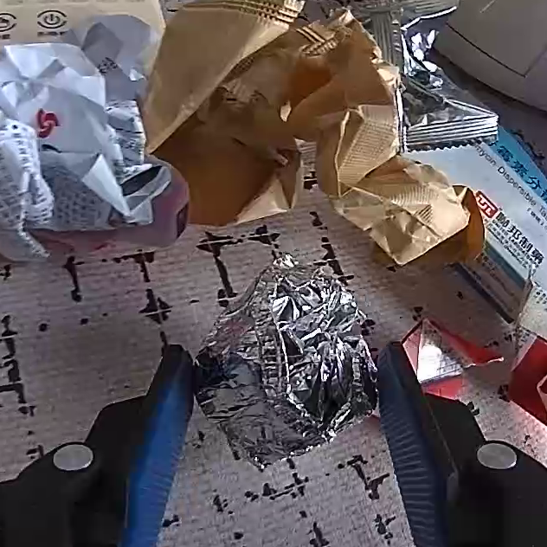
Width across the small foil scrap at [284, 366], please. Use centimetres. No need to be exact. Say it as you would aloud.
four centimetres

